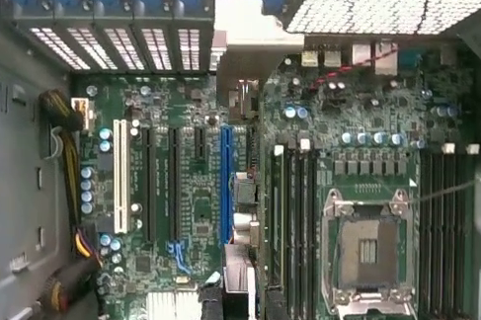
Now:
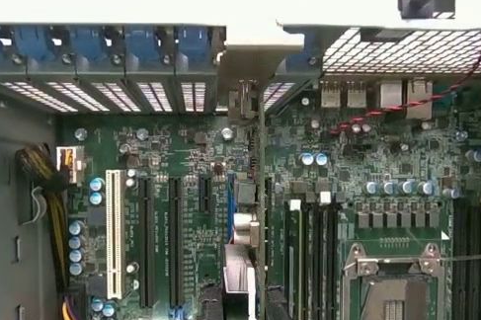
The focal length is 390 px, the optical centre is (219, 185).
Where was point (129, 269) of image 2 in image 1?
[134, 207]
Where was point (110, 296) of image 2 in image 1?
[117, 231]
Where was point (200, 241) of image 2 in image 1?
[195, 185]
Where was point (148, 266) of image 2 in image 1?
[150, 207]
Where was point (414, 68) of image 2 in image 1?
[379, 28]
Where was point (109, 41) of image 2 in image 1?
out of view
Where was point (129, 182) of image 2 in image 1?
[134, 131]
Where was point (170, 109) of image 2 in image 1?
[170, 66]
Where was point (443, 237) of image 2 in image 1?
[411, 184]
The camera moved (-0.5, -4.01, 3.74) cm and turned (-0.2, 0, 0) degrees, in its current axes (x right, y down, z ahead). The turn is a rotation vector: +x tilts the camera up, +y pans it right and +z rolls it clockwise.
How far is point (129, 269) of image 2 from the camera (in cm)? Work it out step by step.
In image 1: (134, 207)
Lens distortion: small
Without the rotation = (134, 207) rotated by (0.2, 0, 0) degrees = (134, 206)
Shift in y = 206 - 269 = -63 px
Pixels from centre = 206 - 185 = 21 px
Depth = (focal length · move down - pixels from centre · move ahead) / shift = (390 · (-4.01) - 21 · 3.74) / (-63) = (-1563.9 - 78.54) / (-63) = -1642.44 / (-63) = 26.1 cm
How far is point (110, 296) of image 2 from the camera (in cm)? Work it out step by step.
In image 1: (117, 231)
Lens distortion: small
Without the rotation = (117, 231) rotated by (0.2, 0, 0) degrees = (117, 230)
Shift in y = 230 - 296 = -66 px
Pixels from centre = 230 - 185 = 45 px
Depth = (focal length · move down - pixels from centre · move ahead) / shift = (390 · (-4.01) - 45 · 3.74) / (-66) = (-1563.9 - 168.3) / (-66) = -1732.2 / (-66) = 26.2 cm
